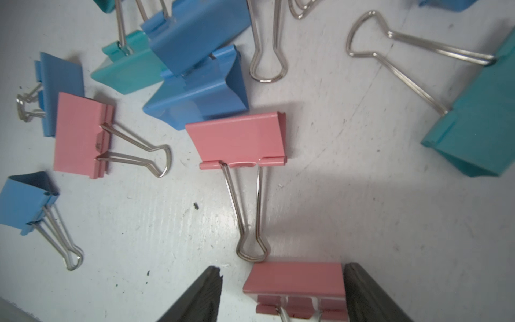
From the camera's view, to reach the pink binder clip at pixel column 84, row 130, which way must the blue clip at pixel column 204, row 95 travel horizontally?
left
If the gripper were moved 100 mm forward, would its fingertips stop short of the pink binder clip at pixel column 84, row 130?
no
